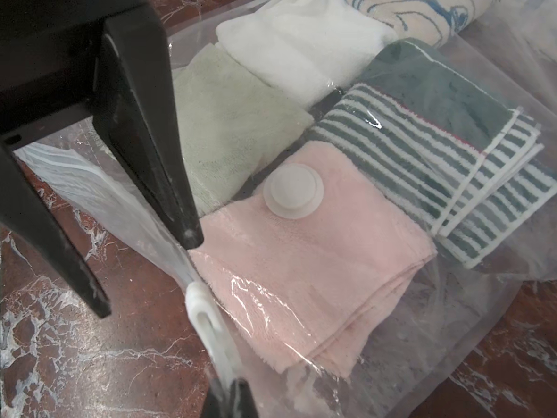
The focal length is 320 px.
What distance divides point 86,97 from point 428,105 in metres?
0.343

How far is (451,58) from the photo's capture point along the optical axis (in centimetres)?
44.9

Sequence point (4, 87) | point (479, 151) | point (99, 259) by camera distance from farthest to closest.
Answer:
1. point (479, 151)
2. point (99, 259)
3. point (4, 87)

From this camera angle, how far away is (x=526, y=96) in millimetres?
430

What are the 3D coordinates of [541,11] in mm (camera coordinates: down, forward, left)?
(-250, 496, -347)

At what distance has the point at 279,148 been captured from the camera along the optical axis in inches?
13.11

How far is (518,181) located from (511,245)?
0.199ft

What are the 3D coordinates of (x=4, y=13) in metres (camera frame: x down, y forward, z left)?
(-0.051, 0.077, 0.077)

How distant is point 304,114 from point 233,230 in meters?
0.151

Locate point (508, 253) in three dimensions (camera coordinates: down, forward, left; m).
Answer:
(0.039, 0.339, -0.211)

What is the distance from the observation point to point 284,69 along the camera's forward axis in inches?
15.36

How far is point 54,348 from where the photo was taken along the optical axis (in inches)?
10.48

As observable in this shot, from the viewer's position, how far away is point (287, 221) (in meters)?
0.287

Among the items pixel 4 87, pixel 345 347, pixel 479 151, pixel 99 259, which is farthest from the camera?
pixel 479 151

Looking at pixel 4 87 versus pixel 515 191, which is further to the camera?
pixel 515 191

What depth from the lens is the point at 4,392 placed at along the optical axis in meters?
0.246

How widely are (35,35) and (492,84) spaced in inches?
19.08

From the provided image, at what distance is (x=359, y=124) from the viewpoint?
34.9cm

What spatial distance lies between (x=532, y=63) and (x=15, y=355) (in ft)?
2.178

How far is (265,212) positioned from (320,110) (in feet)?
0.552

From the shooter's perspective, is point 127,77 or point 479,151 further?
point 479,151

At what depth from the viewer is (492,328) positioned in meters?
0.307
